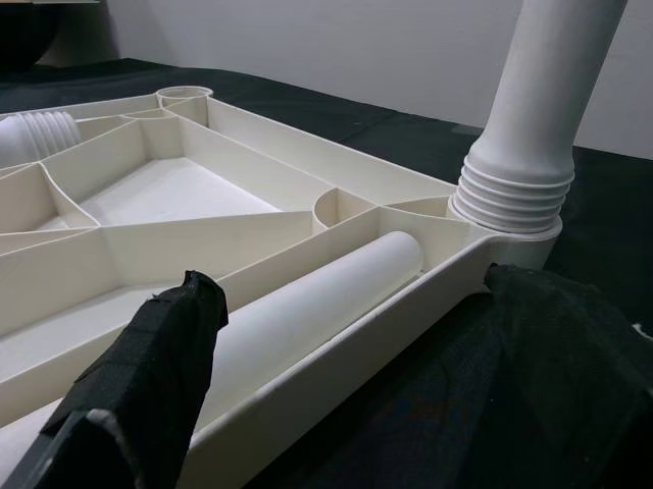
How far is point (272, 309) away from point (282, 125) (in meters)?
0.20

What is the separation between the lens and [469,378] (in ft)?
0.53

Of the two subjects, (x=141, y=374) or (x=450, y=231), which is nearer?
(x=141, y=374)

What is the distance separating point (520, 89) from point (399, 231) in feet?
0.27

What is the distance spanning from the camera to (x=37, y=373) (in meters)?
0.12

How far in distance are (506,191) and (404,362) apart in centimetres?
8.7

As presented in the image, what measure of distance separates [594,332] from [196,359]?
7.1cm

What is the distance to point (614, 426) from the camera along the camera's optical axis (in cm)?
6.1

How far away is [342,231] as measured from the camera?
20.2 cm

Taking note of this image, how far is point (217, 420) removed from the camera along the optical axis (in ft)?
0.34

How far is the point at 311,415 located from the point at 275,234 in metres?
0.10

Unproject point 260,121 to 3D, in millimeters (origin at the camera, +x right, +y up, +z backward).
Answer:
(-60, 97, -334)

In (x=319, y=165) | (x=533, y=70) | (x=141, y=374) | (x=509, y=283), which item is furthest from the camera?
(x=319, y=165)

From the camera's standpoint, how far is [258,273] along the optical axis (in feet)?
0.57

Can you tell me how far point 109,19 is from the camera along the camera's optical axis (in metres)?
0.82

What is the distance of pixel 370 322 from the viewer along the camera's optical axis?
0.14 m

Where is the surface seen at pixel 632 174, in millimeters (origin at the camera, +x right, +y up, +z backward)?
(258, 60, -365)

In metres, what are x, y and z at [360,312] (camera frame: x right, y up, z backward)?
(0.010, -0.027, -0.164)

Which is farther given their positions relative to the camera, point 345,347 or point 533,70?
point 533,70

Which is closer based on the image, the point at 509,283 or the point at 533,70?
the point at 509,283

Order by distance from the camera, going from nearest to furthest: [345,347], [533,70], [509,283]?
[509,283] < [345,347] < [533,70]

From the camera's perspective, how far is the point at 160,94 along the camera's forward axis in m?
0.41

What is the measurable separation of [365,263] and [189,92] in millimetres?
347
